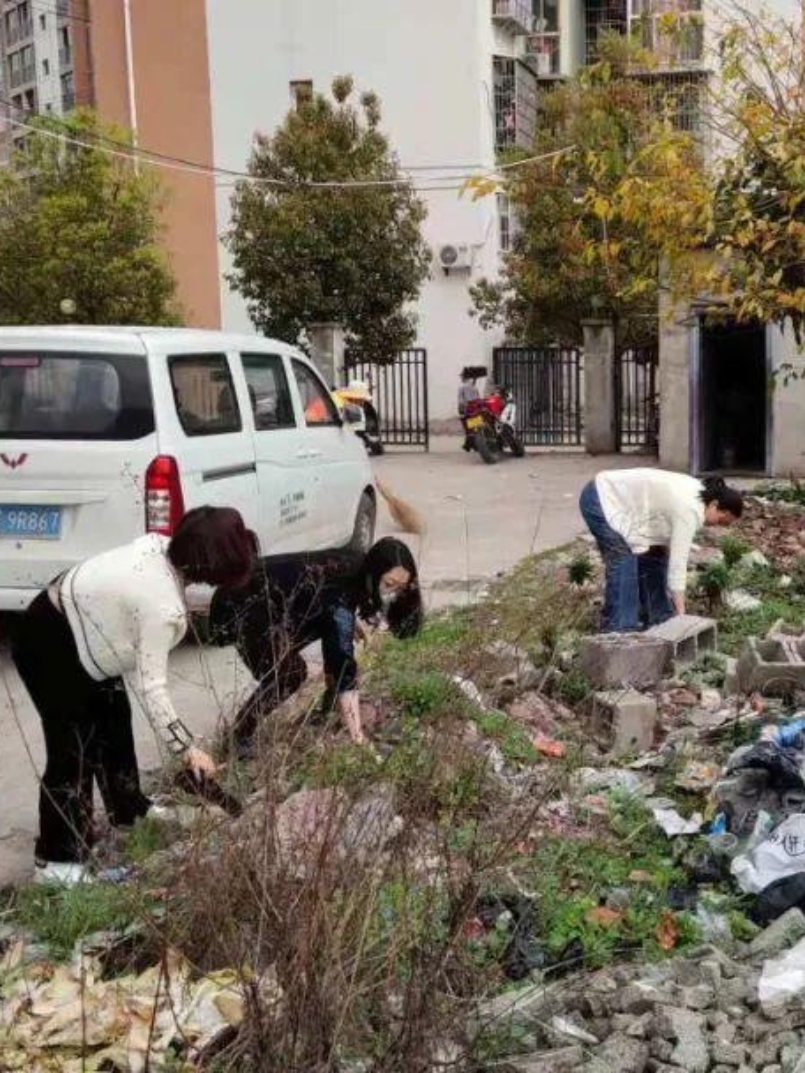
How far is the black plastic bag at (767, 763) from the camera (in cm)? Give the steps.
Edges: (728, 761), (804, 783)
Physical size ~ 27.4 cm
Size in the image = sqrt((804 - 728)**2 + (783 - 761)**2) = 79 px
Focal length ~ 1410 px
Depth = focal length * physical size / size in the image = 1410 * 27.4 / 79 = 489.0 cm
